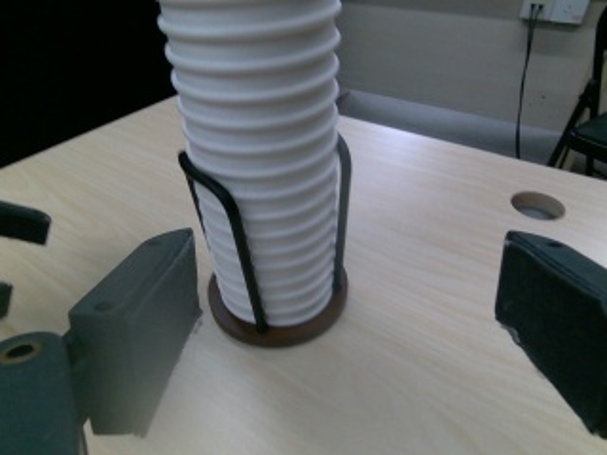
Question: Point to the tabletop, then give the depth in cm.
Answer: (537, 205), 41.8 cm

